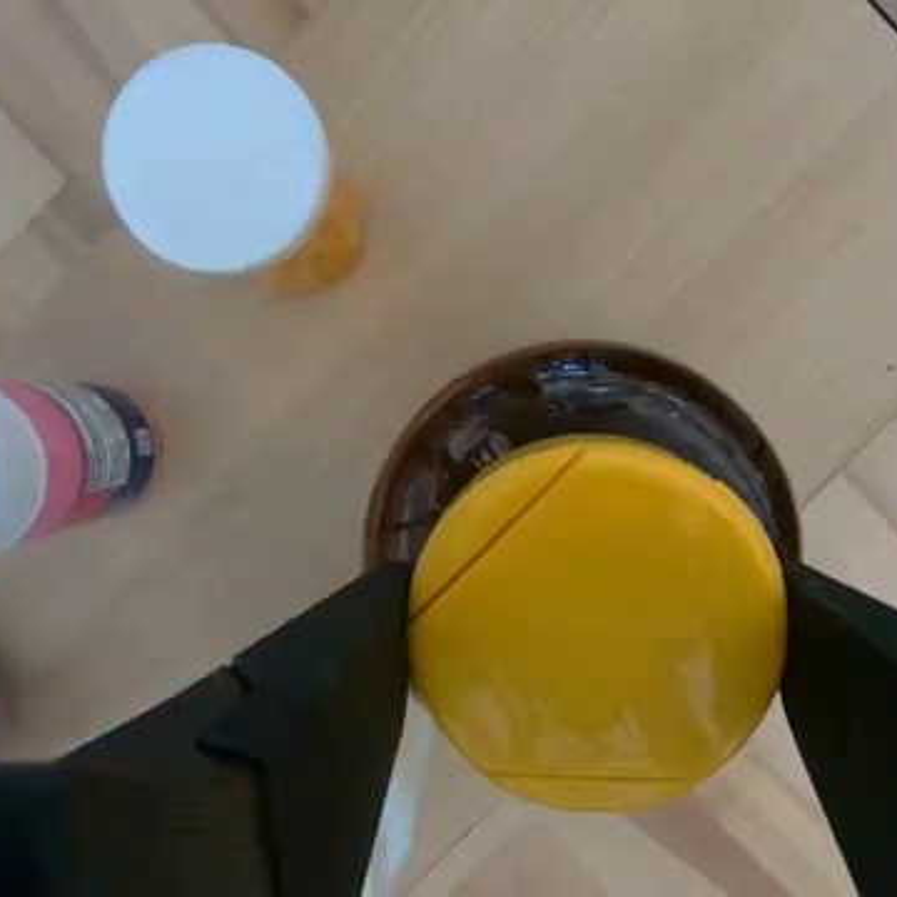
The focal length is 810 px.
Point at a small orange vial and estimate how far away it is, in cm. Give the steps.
Pixel: (232, 198)
Edge pixels: (131, 234), (323, 126)
Size in the image = √((323 - 131)² + (234 - 126)²) = 220 px
Real size ≈ 4.4 cm
Distance from the camera = focal length × real size / size in the image = 810 × 4.4 / 220 = 16.2 cm
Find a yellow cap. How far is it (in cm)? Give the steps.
Pixel: (596, 581)
Edge pixels: (412, 622), (783, 622)
Size in the image = 783 - 412 = 371 px
Real size ≈ 4.4 cm
Distance from the camera = focal length × real size / size in the image = 810 × 4.4 / 371 = 9.6 cm
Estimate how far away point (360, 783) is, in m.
0.081
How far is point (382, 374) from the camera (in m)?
0.231
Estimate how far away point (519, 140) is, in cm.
22.7
